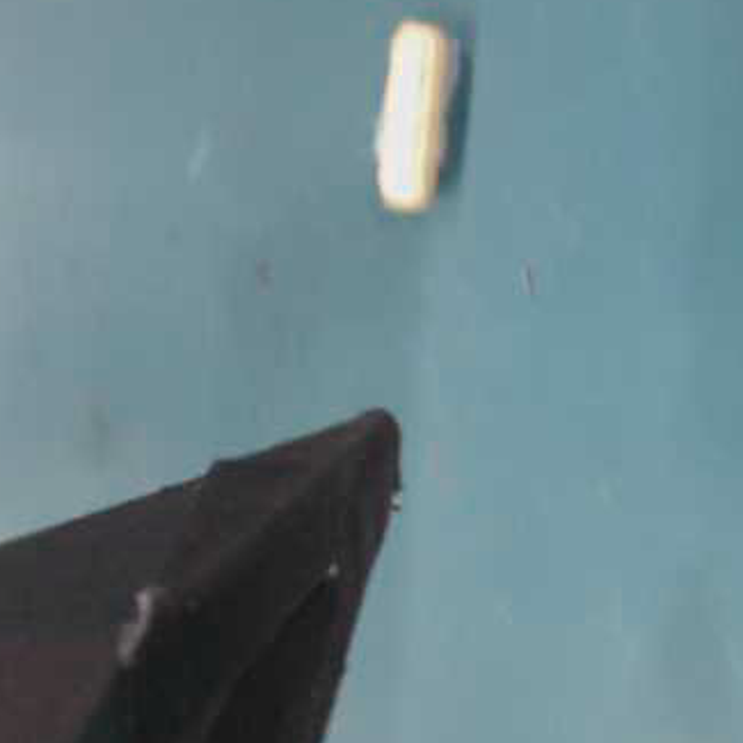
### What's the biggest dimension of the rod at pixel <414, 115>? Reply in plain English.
The true length of the rod at pixel <414, 115>, not its pixel size, is 28 mm.

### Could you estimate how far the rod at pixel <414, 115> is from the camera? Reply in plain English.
The z-distance from the camera to the rod at pixel <414, 115> is 221 mm.

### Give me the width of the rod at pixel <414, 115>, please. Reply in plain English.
The true width of the rod at pixel <414, 115> is 11 mm.

